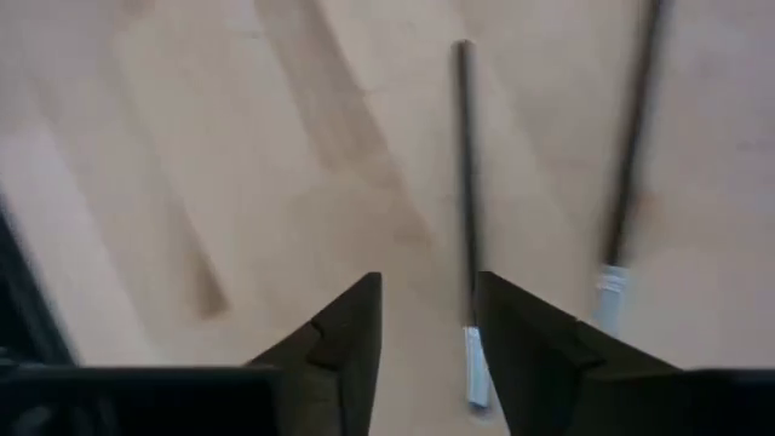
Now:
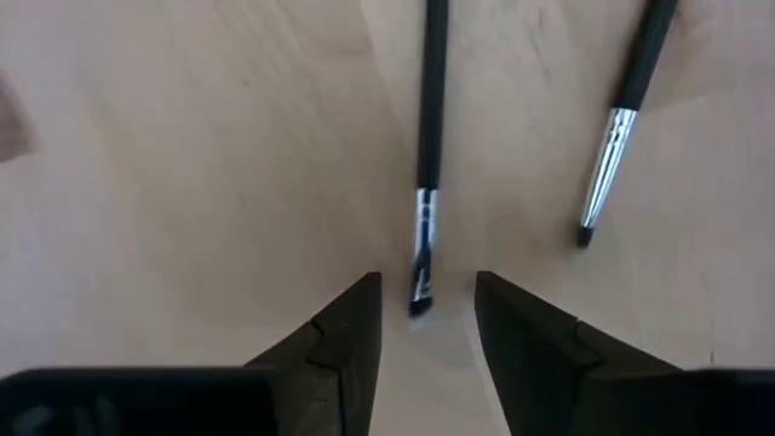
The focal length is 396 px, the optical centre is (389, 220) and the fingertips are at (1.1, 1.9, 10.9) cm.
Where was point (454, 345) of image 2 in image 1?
out of view
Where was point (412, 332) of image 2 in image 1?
[475, 427]
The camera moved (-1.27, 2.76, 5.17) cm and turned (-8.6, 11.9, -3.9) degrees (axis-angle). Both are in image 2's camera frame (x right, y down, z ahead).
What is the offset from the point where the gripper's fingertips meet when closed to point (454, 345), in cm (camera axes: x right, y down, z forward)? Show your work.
In image 1: out of view, so can't triangulate
Estimated depth ≈ 11.9 cm
Right of the camera = (x - centre x) × depth / focal length = (454 - 389) × 11.9 / 396 = 2.0 cm
Down from the camera = (y - centre y) × depth / focal length = (345 - 220) × 11.9 / 396 = 3.8 cm
Offset = (right, down, depth) - fingertips = (2.0, 3.8, 11.9) - (1.1, 1.9, 10.9) = (0.9, 1.9, 1.0) cm
Between the fingers? no
